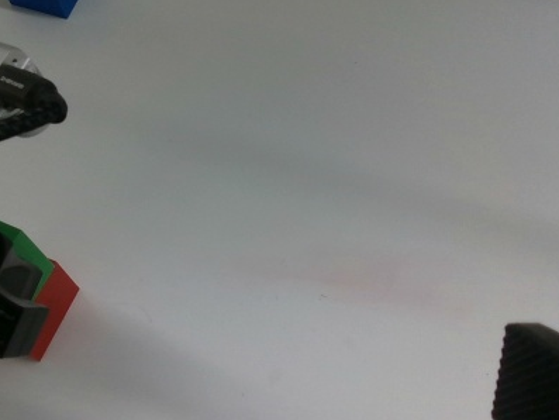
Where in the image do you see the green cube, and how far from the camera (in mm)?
[27, 250], 309 mm

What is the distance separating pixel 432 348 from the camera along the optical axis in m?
0.39

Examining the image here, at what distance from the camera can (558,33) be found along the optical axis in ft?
1.58

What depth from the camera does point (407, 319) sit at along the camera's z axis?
0.39 meters

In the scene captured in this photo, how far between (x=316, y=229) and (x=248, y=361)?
0.313 ft

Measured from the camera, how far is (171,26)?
0.48 m

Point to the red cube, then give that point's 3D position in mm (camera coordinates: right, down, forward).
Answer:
(61, 306), at (-133, 59, 379)

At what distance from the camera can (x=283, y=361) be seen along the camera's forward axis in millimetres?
381

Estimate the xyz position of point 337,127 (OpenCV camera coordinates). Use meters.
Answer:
(0.040, -0.057, 0.448)

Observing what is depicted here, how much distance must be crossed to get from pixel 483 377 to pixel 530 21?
26.2cm

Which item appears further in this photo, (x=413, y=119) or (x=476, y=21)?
(x=476, y=21)

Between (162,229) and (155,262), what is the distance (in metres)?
0.02

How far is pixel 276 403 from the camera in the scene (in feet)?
1.22

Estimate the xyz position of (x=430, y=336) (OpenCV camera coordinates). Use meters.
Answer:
(0.088, 0.074, 0.389)

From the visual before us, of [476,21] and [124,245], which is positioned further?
[476,21]

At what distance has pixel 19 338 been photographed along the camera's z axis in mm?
268

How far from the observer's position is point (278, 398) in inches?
14.68

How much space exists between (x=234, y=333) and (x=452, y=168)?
180 mm

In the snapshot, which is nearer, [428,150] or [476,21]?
[428,150]
